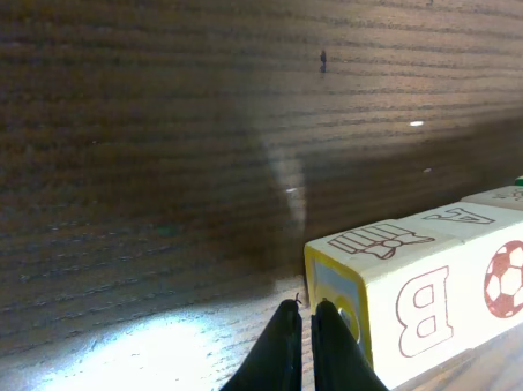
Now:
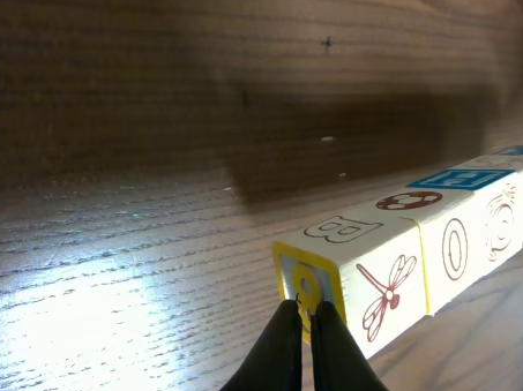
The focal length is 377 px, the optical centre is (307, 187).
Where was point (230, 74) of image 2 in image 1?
[305, 25]
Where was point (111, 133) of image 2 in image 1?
[131, 109]
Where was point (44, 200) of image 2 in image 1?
[30, 210]
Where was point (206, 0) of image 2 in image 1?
out of view
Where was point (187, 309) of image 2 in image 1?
[228, 345]
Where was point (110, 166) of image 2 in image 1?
[129, 160]
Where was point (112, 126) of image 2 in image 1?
[133, 98]
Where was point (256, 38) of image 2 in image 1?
out of view
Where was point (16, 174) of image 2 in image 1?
out of view
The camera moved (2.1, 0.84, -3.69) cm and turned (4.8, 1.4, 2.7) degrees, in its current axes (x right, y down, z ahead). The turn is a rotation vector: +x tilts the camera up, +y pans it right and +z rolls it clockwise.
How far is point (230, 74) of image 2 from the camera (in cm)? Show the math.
In image 1: (305, 25)
Lens distortion: small
Corrected for the turn = (305, 25) rotated by (-4.8, -1.4, -2.7) degrees = (289, 62)
Disparity in x = 289 - 230 = 59 px
Pixels from centre = 289 - 307 = -18 px
Depth = (focal length × move right - pixels from centre × move ahead) / disparity = (377 × 2.1 - (-18) × (-3.69)) / 59 = (791.7 - 66.42) / 59 = 725.28 / 59 = 12.3 cm
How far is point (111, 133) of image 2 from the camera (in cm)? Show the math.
In image 1: (131, 109)
Lens distortion: small
Corrected for the turn = (131, 109) rotated by (-4.8, -1.4, -2.7) degrees = (119, 149)
Disparity in y = 149 - 133 = 16 px
Pixels from centre = 149 - 187 = -38 px
Depth = (focal length × move down - pixels from centre × move ahead) / disparity = (377 × 0.84 - (-38) × (-3.69)) / 16 = (316.68 - 140.22) / 16 = 176.46 / 16 = 11.0 cm
